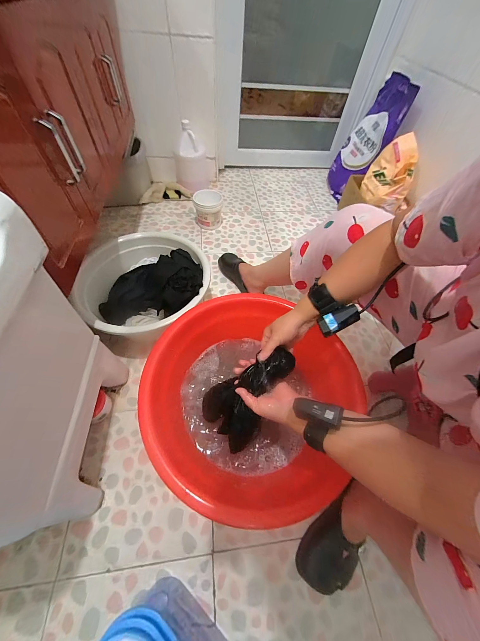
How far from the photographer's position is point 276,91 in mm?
1055

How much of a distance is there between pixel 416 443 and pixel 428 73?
48.85 inches

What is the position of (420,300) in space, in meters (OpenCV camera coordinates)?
(0.352, -0.039, 0.442)

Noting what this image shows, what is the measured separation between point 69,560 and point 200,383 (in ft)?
1.398

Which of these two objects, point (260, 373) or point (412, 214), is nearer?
point (412, 214)

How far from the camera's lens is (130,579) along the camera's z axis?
44.9 cm

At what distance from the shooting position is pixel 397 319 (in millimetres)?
486

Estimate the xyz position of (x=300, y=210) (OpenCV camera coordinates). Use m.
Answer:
(0.307, -0.555, 1.145)

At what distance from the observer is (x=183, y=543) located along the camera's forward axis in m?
0.479

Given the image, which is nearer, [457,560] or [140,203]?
[457,560]

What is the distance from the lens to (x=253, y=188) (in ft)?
4.047

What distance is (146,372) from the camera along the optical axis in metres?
0.509

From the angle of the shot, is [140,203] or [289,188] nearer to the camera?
[140,203]

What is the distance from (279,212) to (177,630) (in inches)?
51.22

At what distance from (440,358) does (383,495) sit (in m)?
0.186

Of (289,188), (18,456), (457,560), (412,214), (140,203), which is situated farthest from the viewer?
(289,188)

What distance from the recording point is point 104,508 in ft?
1.652

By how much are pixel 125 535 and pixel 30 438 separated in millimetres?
291

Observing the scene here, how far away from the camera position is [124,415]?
1.976 feet

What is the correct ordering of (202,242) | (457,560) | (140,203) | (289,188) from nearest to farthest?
(457,560)
(202,242)
(140,203)
(289,188)

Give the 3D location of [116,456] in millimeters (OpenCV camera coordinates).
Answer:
(-304, 333, 557)

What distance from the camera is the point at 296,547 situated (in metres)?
0.483

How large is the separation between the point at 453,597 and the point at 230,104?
1592 millimetres
